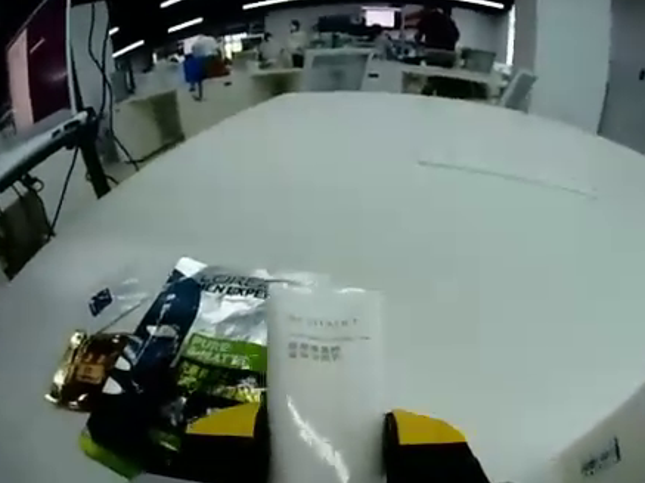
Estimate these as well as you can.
The distance between the camera and the surface at (x=275, y=333) comes out to 11.4 cm.
The surface at (x=180, y=375) sits 14.8 cm from the camera.
Along the camera's viewing axis, the surface at (x=580, y=331) is 14.9 cm out.
Between the surface at (x=174, y=346) and the surface at (x=310, y=263), the one that comes first in depth is the surface at (x=174, y=346).
The distance between the camera and the surface at (x=229, y=67) comes out to 246.4 cm.
